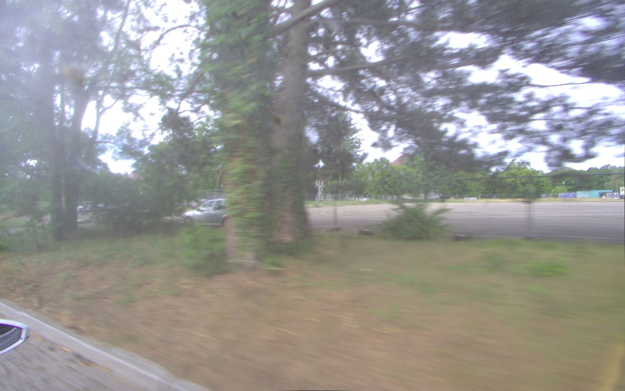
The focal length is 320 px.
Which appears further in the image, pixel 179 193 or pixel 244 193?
pixel 179 193

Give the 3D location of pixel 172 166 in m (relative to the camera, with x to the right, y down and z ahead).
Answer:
(-5.13, -1.21, 11.70)

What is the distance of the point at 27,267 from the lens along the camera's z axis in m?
5.89

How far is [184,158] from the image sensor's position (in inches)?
489

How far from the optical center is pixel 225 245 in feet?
16.7

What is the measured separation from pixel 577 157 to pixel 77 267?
440 inches

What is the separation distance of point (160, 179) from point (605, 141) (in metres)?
13.4

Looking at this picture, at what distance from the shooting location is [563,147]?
7516 mm

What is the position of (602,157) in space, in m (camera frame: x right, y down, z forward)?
(7.00, -1.01, 7.72)

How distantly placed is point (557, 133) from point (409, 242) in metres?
4.23

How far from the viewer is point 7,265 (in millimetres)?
6346

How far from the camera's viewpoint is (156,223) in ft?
41.2

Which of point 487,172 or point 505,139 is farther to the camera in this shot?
point 487,172

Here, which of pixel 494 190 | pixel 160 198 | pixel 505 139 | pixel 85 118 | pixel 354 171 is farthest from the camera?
pixel 354 171

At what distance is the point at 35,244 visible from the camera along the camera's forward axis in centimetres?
886

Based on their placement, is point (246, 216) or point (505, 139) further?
point (505, 139)

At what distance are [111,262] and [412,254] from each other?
19.4ft

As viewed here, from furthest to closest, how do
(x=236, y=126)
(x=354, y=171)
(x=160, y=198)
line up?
1. (x=354, y=171)
2. (x=160, y=198)
3. (x=236, y=126)

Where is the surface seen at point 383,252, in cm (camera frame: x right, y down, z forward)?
(152, 105, 689)

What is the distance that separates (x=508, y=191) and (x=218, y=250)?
8.30 m

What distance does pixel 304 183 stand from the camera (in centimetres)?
745

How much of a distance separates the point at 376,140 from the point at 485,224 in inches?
294

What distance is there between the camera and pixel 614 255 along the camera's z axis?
19.3 ft
